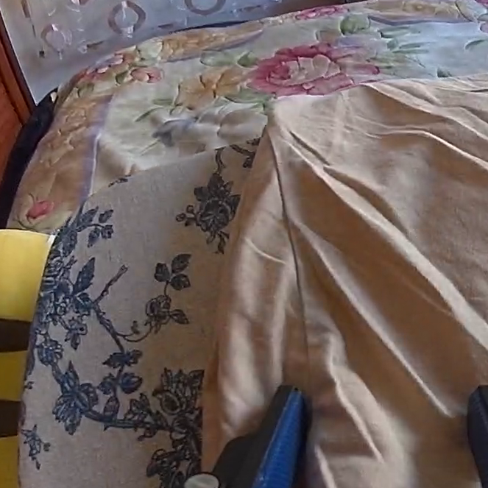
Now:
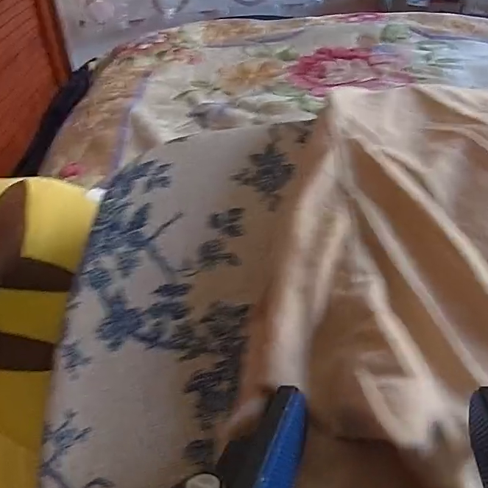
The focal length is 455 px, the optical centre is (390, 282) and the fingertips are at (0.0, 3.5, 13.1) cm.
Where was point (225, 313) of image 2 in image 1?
[178, 381]
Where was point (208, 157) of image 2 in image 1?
[150, 198]
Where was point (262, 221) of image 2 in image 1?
[210, 267]
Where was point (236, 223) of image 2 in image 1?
[183, 272]
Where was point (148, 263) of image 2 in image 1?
[95, 329]
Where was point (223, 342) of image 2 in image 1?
[178, 416]
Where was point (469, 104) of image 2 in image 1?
[428, 100]
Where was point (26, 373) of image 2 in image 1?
[9, 438]
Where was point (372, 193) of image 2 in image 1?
[322, 226]
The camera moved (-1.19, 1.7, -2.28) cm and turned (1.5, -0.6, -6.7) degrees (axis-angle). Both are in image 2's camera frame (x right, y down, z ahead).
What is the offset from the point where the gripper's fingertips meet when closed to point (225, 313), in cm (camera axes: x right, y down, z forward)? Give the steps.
Match in image 1: (178, 381)
Lens distortion: too large to triangulate
Depth by eye ≈ 15.7 cm
Right of the camera ≈ -6.0 cm
Down from the camera ≈ 1.1 cm
Offset = (right, down, depth) − fingertips = (-6.0, 1.1, 15.7) − (0.0, 3.5, 13.1) = (-6.0, -2.4, 2.6) cm
Is that point where the fingertips would close? no
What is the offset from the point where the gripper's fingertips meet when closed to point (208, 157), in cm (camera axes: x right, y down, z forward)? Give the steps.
Match in image 1: (150, 198)
Lens distortion: too large to triangulate
Depth by eye ≈ 21.5 cm
Right of the camera ≈ -9.4 cm
Down from the camera ≈ -6.4 cm
Offset = (right, down, depth) − fingertips = (-9.4, -6.4, 21.5) − (0.0, 3.5, 13.1) = (-9.4, -9.9, 8.4) cm
Is that point where the fingertips would close? no
